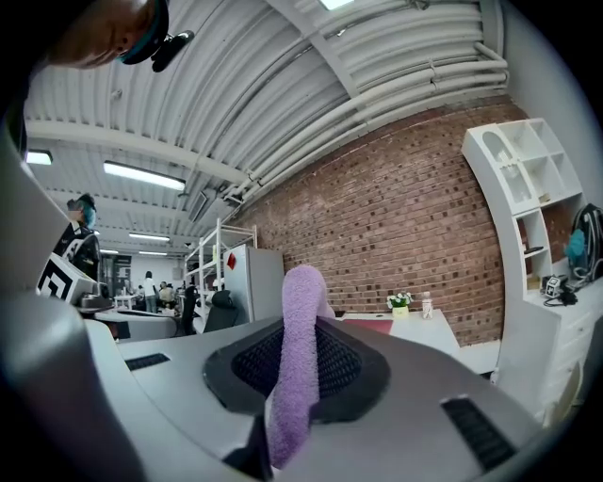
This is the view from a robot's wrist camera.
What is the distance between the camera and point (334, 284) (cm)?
137 centimeters
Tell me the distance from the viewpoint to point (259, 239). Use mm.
2201 millimeters
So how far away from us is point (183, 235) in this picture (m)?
3.88 meters
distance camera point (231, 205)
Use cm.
242 centimeters
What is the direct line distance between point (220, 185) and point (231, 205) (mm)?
428 millimeters
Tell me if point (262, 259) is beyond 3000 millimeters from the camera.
no
